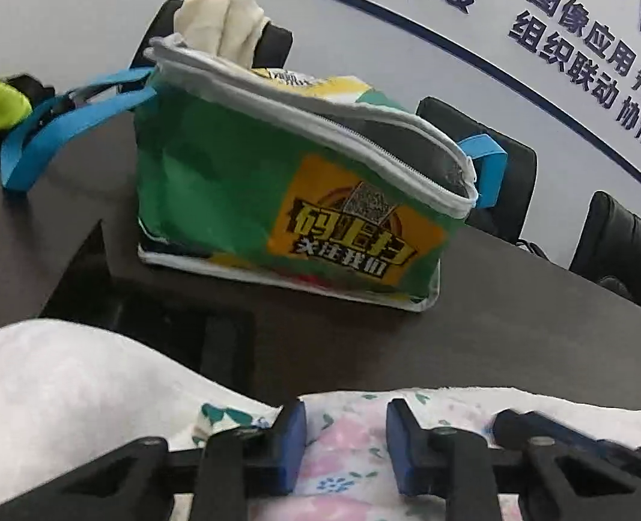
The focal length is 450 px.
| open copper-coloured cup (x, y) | not in view |
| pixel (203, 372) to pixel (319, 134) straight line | 0.163 m |
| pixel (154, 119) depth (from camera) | 0.306 m |
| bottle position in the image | no bottle in this image |
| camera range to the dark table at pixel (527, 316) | 0.515 m |
